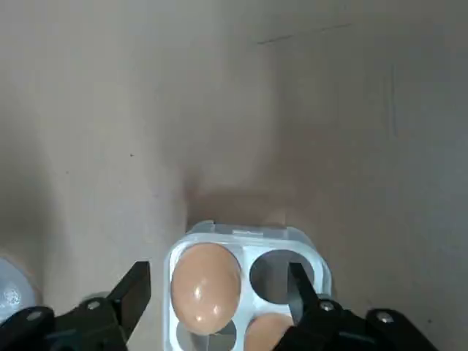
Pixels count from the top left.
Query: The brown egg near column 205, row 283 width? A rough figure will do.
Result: Just about 4 centimeters.
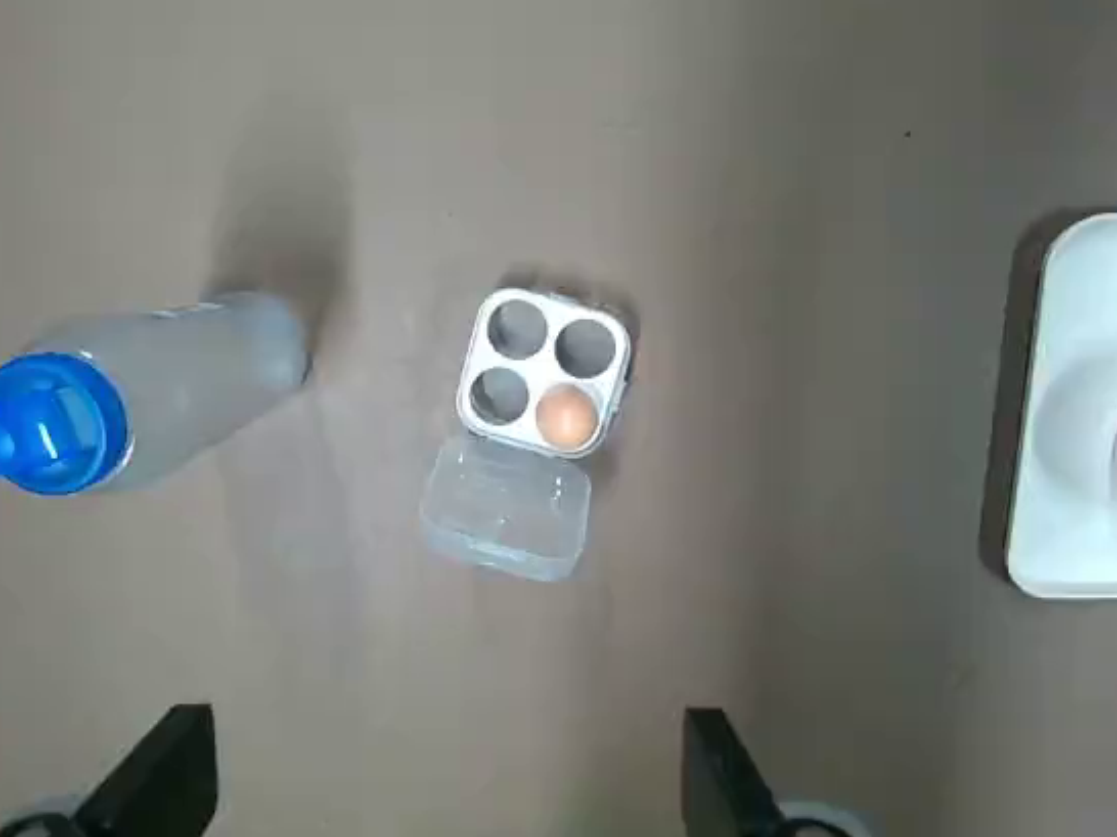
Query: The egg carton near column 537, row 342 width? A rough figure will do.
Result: Just about 11 centimeters.
